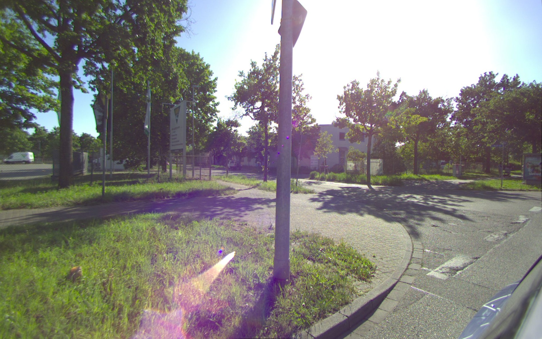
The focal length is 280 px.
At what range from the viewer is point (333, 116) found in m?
22.8

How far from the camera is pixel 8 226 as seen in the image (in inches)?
196

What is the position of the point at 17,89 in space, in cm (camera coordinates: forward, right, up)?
(1149, -1025, 303)

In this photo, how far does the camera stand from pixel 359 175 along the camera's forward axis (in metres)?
23.5

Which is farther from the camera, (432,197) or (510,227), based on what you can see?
(432,197)

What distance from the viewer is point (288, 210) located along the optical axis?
847cm

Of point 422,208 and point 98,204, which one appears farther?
point 422,208

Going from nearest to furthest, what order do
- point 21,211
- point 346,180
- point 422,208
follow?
point 21,211 → point 422,208 → point 346,180

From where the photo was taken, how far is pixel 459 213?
8636 mm

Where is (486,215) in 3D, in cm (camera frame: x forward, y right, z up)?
(831, 649, -141)

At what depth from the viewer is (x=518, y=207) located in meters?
9.84

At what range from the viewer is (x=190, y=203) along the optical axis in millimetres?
8591

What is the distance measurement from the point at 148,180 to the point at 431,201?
41.9 feet

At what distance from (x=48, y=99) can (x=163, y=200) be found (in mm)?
8359

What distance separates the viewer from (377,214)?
27.8 ft

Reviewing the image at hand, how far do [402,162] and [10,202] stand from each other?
33.4m

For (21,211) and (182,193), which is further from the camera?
(182,193)

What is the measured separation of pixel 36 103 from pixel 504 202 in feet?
66.2

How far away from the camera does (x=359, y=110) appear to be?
67.5 ft

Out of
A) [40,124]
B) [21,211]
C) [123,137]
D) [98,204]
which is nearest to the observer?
[21,211]

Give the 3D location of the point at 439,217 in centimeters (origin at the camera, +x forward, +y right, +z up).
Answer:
(798, 490, -140)

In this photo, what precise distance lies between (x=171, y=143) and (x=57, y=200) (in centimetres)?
1114

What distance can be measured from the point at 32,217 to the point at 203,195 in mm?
5063
